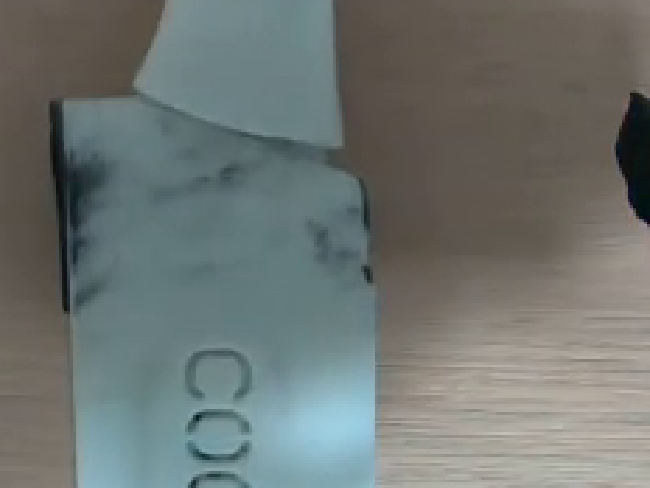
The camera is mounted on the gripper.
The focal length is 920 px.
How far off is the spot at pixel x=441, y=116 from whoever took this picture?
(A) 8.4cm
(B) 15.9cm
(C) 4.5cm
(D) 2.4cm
B
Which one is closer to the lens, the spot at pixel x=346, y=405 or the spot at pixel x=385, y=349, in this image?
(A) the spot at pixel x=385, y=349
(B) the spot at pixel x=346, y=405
B
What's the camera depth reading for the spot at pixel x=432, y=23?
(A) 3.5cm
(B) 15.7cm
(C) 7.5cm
B
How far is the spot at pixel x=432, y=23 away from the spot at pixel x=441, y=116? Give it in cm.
1.6cm.
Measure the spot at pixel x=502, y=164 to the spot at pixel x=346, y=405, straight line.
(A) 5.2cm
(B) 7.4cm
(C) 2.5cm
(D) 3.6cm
A
